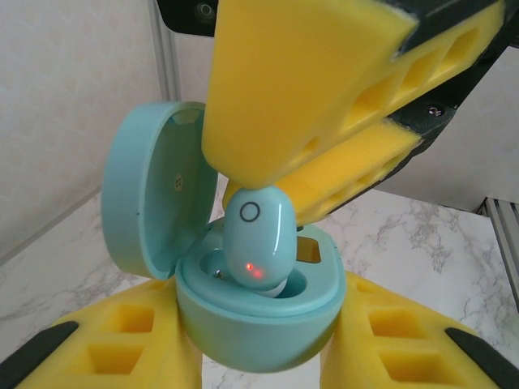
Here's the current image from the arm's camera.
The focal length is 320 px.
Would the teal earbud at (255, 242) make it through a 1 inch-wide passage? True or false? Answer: True
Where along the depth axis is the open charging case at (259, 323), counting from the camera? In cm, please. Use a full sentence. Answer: The range from the camera to the open charging case at (259, 323) is 6.3 centimeters.
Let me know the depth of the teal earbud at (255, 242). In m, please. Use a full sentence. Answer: The distance between the lens and the teal earbud at (255, 242) is 0.063 meters.
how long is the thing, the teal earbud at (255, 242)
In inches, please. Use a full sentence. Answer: From one end to the other, the teal earbud at (255, 242) is roughly 0.9 inches.
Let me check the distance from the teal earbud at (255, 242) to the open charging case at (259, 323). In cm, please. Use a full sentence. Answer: Going straight from the teal earbud at (255, 242) to the open charging case at (259, 323) covers 1.6 centimeters.
